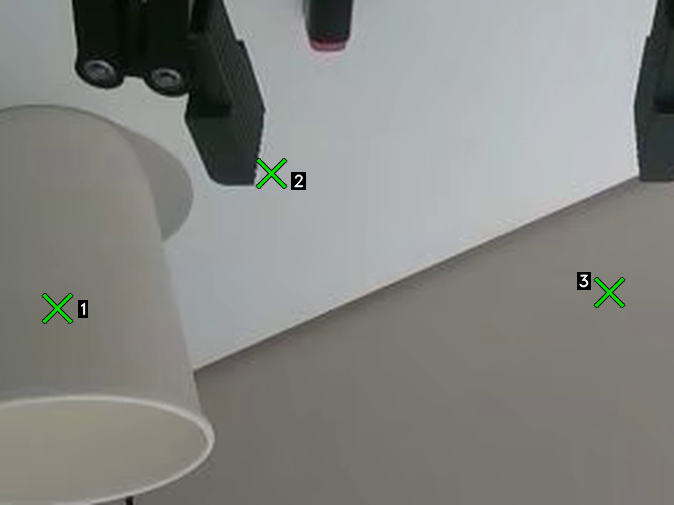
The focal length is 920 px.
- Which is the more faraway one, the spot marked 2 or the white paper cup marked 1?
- The spot marked 2.
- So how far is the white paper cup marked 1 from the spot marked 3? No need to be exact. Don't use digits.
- Twenty-four centimetres.
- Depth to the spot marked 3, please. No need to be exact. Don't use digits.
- Forty centimetres.
